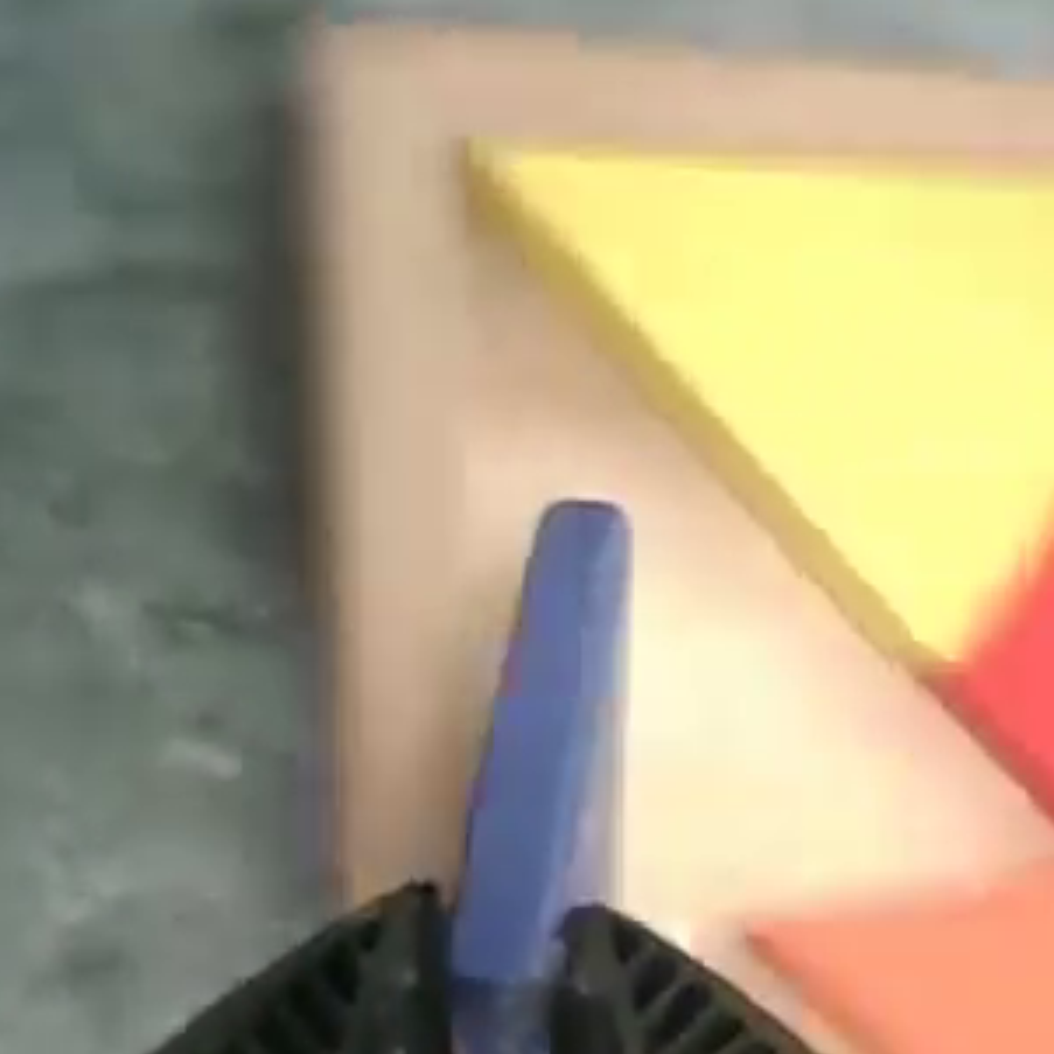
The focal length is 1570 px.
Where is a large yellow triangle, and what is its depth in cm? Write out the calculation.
Location: (908, 362)
Edges: (855, 618), (874, 170)
Span in the image = sqrt((874 - 855)**2 + (618 - 170)**2) = 448 px
Physical span ~ 4.3 cm
Distance = focal length * physical span / span in the image = 1570 * 4.3 / 448 = 15.1 cm
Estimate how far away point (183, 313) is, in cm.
13.4
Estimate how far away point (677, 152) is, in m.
0.142
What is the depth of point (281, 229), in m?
0.137
